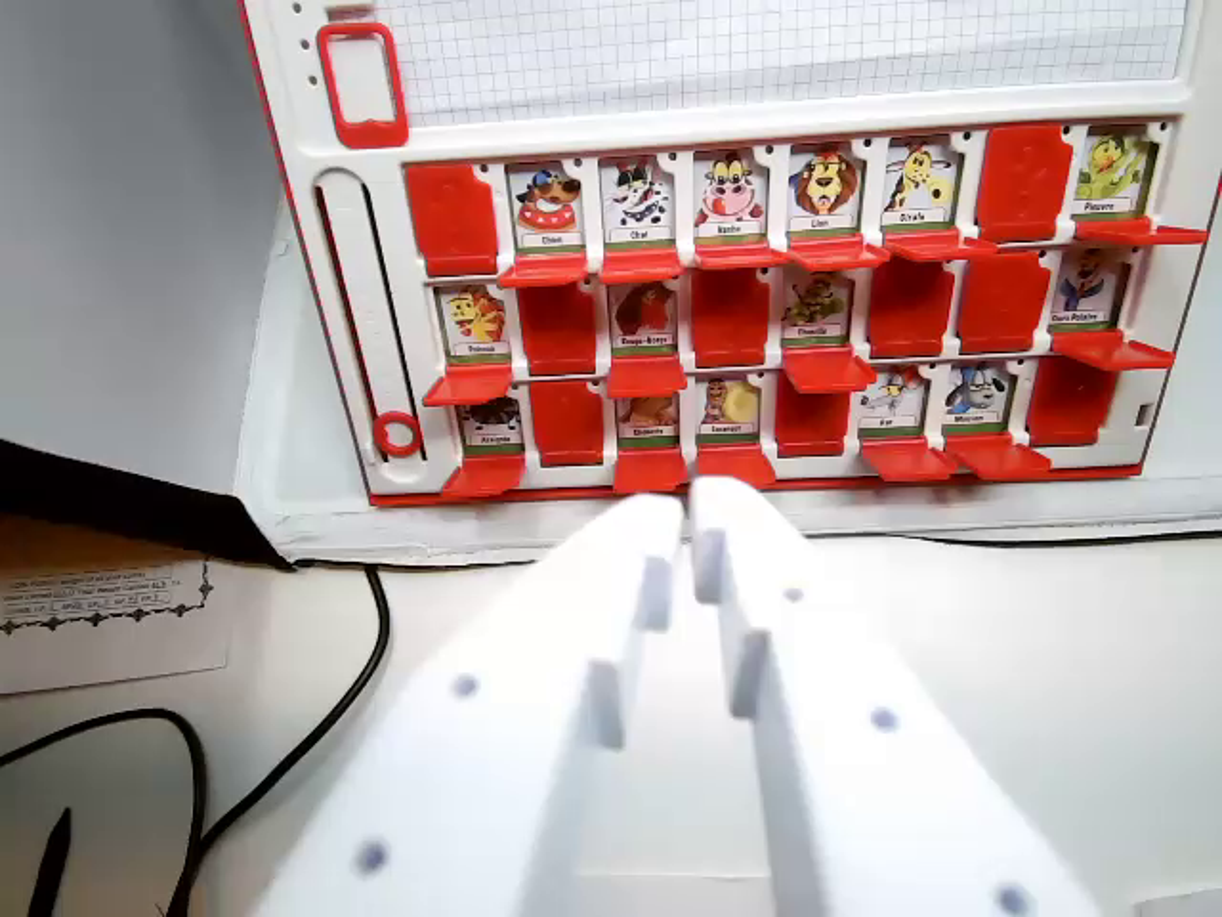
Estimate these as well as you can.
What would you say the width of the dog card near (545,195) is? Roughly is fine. about 24 mm
